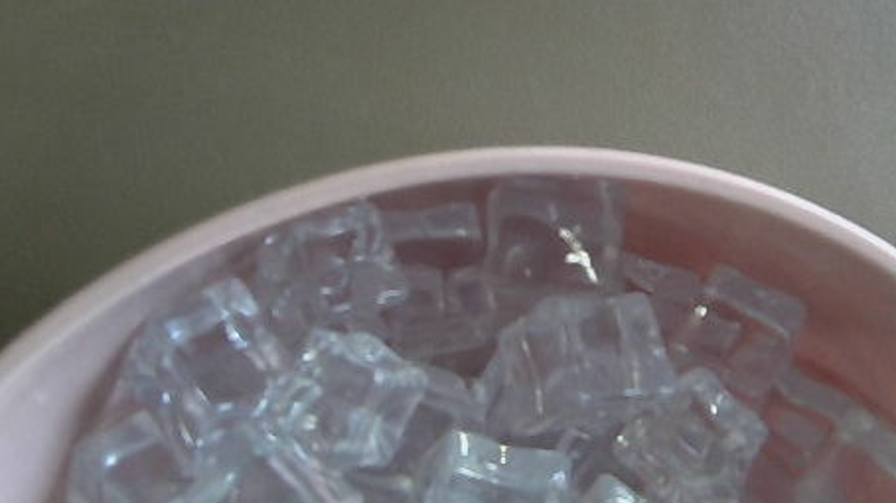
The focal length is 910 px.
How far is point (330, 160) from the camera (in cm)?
21.4
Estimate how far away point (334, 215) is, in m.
0.163
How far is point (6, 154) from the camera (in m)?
0.204
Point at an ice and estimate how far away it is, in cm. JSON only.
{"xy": [204, 361], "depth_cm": 16.0}
